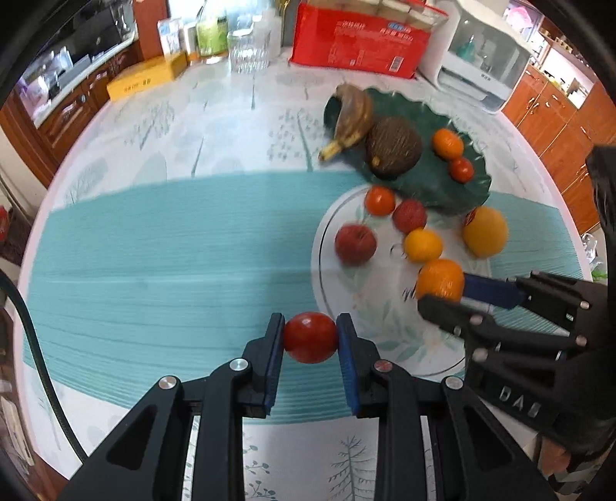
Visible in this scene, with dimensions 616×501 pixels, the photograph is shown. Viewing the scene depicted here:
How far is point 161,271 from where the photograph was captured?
0.181 metres

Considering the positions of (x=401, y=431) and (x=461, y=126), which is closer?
(x=401, y=431)

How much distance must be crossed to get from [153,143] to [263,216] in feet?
0.686

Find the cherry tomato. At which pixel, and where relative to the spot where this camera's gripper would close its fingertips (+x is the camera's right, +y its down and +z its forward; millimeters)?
(311, 337), offset (2, 0, -28)

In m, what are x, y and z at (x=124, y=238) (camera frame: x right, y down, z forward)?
(-0.185, -0.023, 0.188)

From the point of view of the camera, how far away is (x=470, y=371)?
2.78 inches

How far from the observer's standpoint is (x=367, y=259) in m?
0.184

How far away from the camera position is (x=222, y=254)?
19.2cm

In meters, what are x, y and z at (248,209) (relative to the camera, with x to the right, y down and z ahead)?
(-0.053, -0.048, 0.212)

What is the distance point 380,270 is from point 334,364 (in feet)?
0.290

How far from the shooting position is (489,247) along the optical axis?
0.188 metres

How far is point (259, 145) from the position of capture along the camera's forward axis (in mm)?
247

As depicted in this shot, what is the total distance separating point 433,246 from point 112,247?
309 mm

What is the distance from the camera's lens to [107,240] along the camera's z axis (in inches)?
7.30

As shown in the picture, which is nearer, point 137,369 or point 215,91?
point 137,369

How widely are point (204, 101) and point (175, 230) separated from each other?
0.799 ft

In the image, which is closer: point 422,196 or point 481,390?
point 481,390

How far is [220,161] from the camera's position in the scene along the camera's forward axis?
0.766ft
